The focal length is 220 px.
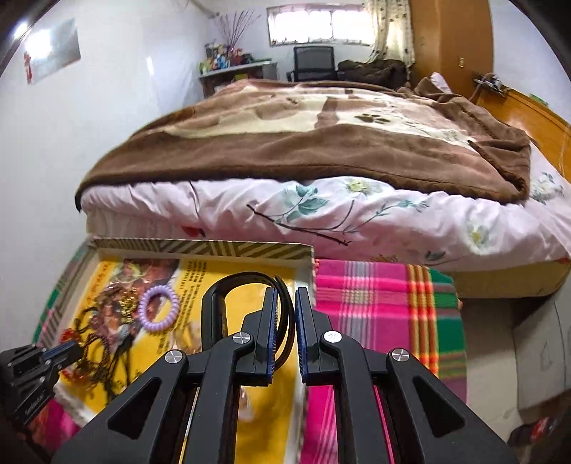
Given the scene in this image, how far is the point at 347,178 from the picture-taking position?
0.400 meters

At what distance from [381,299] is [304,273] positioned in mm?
78

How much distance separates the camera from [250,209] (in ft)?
1.295

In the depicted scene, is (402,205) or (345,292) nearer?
(345,292)

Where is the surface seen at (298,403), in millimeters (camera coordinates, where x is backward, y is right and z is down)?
(-132, 11, 124)

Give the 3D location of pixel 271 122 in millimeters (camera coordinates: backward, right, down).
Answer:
(-671, -44, -399)

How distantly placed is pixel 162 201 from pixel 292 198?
0.300m

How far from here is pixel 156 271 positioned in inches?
9.07

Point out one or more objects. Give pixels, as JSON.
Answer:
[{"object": "black band", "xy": [214, 303]}]

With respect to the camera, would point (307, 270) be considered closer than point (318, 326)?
No

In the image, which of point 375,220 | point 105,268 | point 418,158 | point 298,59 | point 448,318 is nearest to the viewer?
point 448,318

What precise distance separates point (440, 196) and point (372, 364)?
16.77 inches

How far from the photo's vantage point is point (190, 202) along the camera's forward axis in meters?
0.436

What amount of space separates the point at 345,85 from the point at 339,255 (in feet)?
4.829

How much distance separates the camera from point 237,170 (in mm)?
448

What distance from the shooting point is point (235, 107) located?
0.793 metres

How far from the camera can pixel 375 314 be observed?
0.582 feet

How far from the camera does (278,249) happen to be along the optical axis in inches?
8.01
